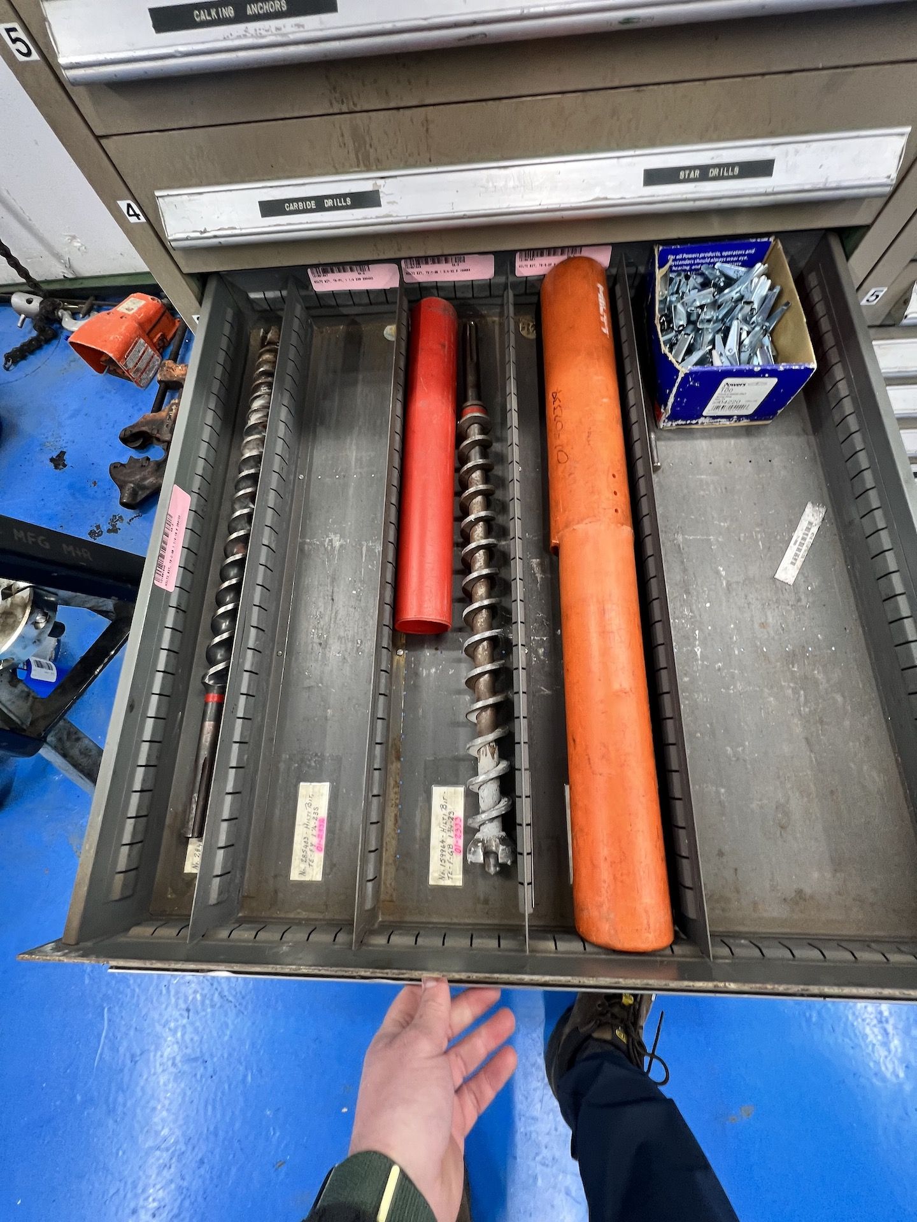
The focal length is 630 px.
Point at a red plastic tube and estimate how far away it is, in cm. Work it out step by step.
Pixel: (427, 473)
Endpoints: (422, 632), (434, 297)
Apparent span = √((434 − 422)² + (632 − 297)²) = 335 px
Physical span ≈ 33.0 cm
Distance from the camera = focal length × physical span / apparent span = 630 × 33.0 / 335 = 62.1 cm
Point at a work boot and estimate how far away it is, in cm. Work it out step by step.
Pixel: (603, 1029)
Endpoints: (548, 1044), (661, 1021)
Apparent span = √((661 − 548)² + (1044 − 1021)²) = 115 px
Physical span ≈ 13.1 cm
Distance from the camera = focal length × physical span / apparent span = 630 × 13.1 / 115 = 71.8 cm
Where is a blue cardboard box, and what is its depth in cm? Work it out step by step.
Pixel: (730, 379)
Endpoints: (723, 423), (742, 242)
Apparent span = √((742 − 723)² + (423 − 242)²) = 182 px
Physical span ≈ 17.4 cm
Distance from the camera = focal length × physical span / apparent span = 630 × 17.4 / 182 = 60.2 cm
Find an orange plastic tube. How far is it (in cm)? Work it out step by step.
Pixel: (600, 625)
Endpoints: (571, 263), (625, 947)
Apparent span = √((625 − 571)² + (947 − 263)²) = 686 px
Physical span ≈ 58.1 cm
Distance from the camera = focal length × physical span / apparent span = 630 × 58.1 / 686 = 53.4 cm
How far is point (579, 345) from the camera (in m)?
0.61
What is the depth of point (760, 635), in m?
0.59
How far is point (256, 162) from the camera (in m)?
0.53
